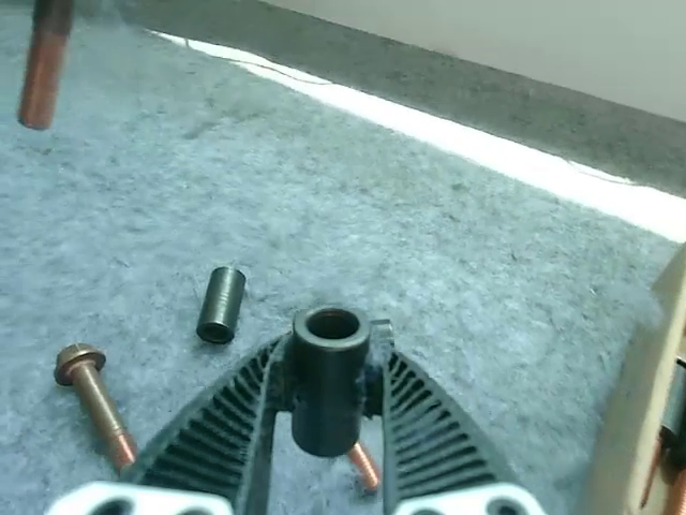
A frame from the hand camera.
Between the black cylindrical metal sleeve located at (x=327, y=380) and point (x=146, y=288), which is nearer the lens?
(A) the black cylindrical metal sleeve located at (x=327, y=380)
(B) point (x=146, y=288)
(A) the black cylindrical metal sleeve located at (x=327, y=380)
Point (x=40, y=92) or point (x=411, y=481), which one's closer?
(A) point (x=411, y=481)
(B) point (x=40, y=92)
(A) point (x=411, y=481)
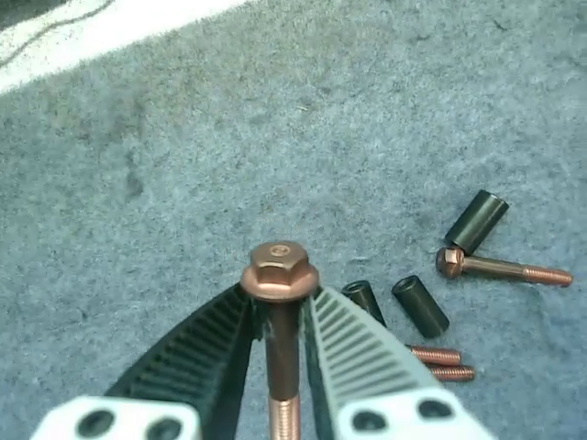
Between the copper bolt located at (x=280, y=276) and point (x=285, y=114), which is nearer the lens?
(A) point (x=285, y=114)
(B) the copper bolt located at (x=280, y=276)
(B) the copper bolt located at (x=280, y=276)
